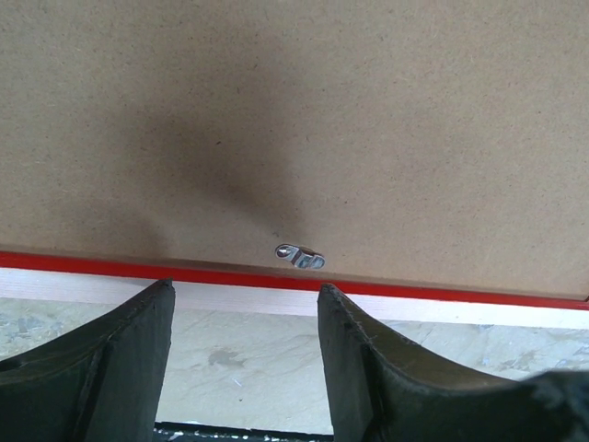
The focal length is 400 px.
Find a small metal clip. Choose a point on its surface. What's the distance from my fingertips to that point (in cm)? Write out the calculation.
Where the fingertips would meet: at (246, 289), depth ≈ 14.8 cm
Small metal clip: at (306, 260), depth ≈ 16.7 cm
Ahead = object depth − fingertip depth = 16.7 − 14.8 = 1.9 cm
Right of the fingertips ≈ 2.4 cm
Down from the fingertips ≈ -0.9 cm
Straight-line distance = √(ahead² + right² + down²) = √(1.9² + 2.4² + (-0.9)²) = 3.2 cm
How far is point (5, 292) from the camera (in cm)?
14.1
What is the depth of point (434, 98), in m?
0.135
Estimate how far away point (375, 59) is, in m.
0.124
